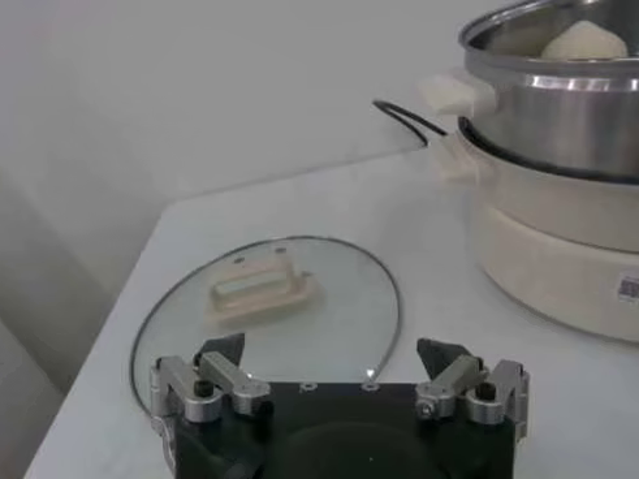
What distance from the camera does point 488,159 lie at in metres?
0.339

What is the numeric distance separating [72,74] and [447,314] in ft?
2.000

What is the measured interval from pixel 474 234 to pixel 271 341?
22.7 cm

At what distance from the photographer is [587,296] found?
33.1 cm

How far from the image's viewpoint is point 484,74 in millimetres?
314

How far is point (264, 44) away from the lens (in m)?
0.610

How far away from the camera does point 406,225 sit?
538 mm

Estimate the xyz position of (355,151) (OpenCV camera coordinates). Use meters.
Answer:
(0.059, -0.144, 0.707)

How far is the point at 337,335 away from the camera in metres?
0.407

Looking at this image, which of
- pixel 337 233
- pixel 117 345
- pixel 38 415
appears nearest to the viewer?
pixel 117 345

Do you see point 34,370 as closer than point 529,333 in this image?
No

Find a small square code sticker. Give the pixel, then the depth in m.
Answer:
[631, 289], 0.308 m

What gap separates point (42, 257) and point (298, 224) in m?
0.525

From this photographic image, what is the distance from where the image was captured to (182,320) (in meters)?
0.461

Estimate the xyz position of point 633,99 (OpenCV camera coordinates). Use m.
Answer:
(0.179, -0.080, 0.247)

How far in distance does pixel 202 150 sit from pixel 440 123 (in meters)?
0.392

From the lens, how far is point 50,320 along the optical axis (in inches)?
34.01

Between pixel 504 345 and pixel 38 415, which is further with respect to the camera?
pixel 38 415
